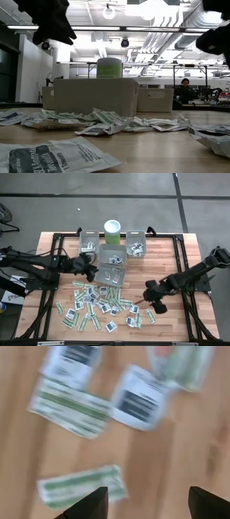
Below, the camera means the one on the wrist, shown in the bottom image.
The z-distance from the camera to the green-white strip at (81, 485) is 0.205 metres.
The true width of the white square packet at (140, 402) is 0.053 metres.
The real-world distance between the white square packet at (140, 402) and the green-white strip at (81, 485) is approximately 0.101 metres.
